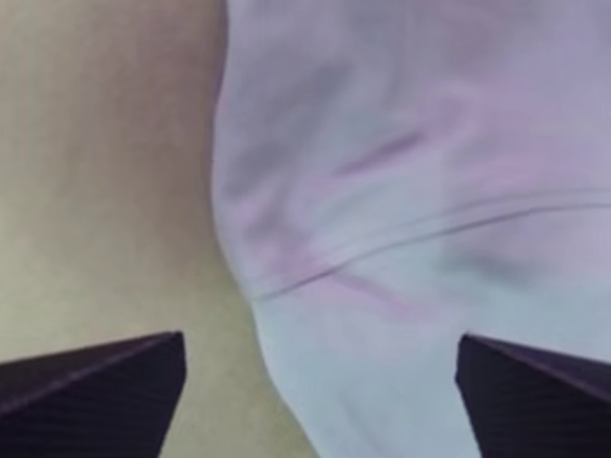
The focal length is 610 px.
<question>camera to the spot at pixel <503, 302> distance pls
Give it in centimeters.</question>
<answer>15.9 centimeters</answer>
<question>camera to the spot at pixel <305, 181> distance pls
Give it in centimeters.</question>
<answer>14.1 centimeters</answer>
<question>camera to the spot at pixel <20, 129> distance pls
Give it in centimeters.</question>
<answer>12.0 centimeters</answer>
<question>camera to the spot at pixel <451, 263> distance pls
Give it in centimeters.</question>
<answer>15.3 centimeters</answer>
<question>camera to the spot at pixel <47, 201> distance pls
Give it in centimeters.</question>
<answer>12.5 centimeters</answer>
